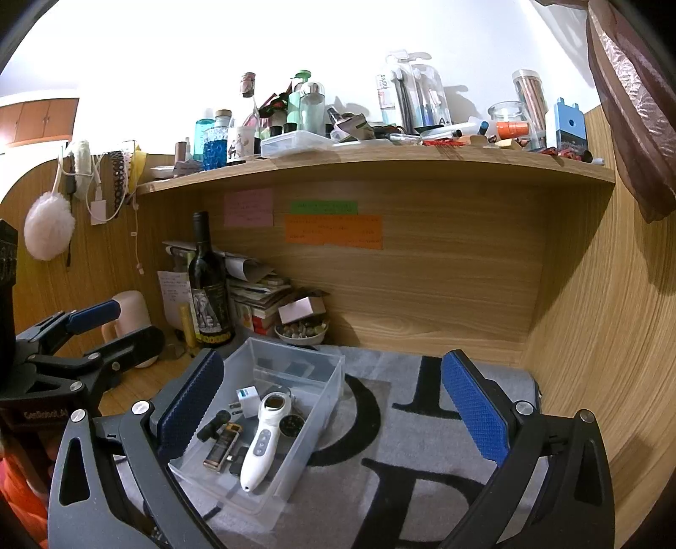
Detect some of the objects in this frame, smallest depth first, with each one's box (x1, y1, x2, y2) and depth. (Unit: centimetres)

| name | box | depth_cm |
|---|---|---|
| white handheld device | [240, 392, 292, 492] | 24.1 |
| clear plastic bin | [261, 130, 333, 158] | 24.3 |
| small white box | [237, 386, 261, 418] | 32.0 |
| blue glass bottle | [202, 109, 232, 170] | 35.0 |
| clear plastic bin | [170, 338, 344, 529] | 39.0 |
| white bowl | [150, 166, 174, 179] | 42.1 |
| dark wine bottle | [188, 211, 234, 348] | 44.6 |
| orange paper note | [285, 214, 382, 250] | 49.3 |
| small white box | [279, 297, 326, 324] | 49.5 |
| white bowl | [275, 327, 328, 346] | 50.0 |

